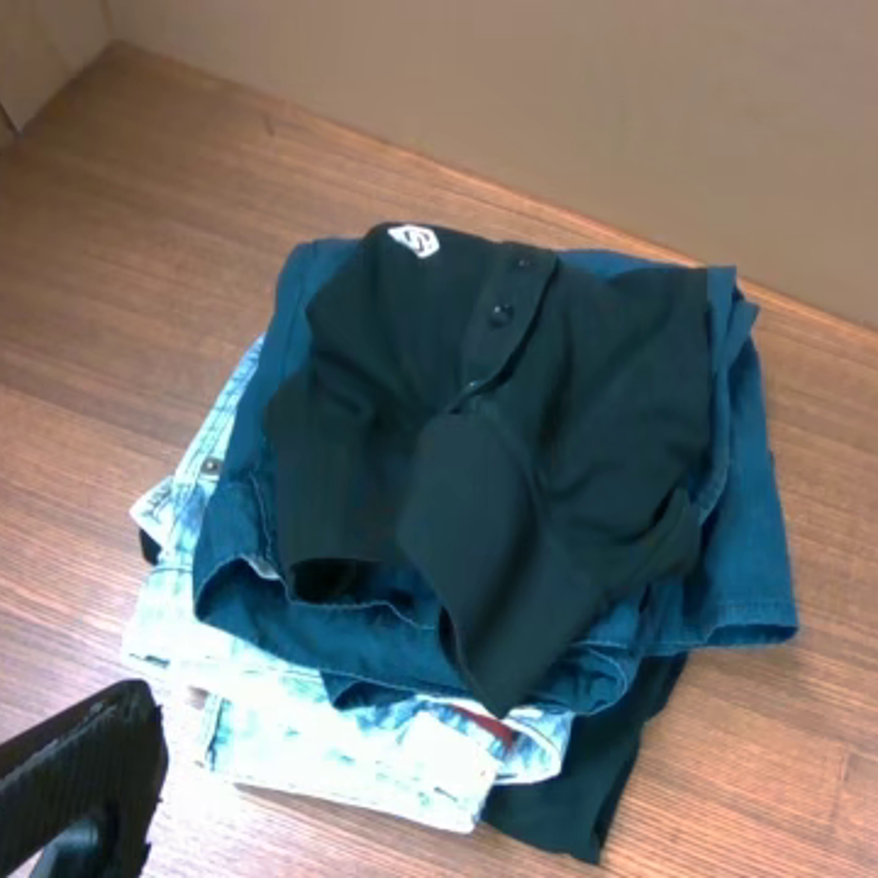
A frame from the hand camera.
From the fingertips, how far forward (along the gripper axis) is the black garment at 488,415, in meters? 0.214
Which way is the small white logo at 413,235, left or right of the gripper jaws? left
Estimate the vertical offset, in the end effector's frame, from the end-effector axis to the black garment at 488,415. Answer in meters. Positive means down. 0.056
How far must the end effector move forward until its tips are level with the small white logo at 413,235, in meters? 0.314
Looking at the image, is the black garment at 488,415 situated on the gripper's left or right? left
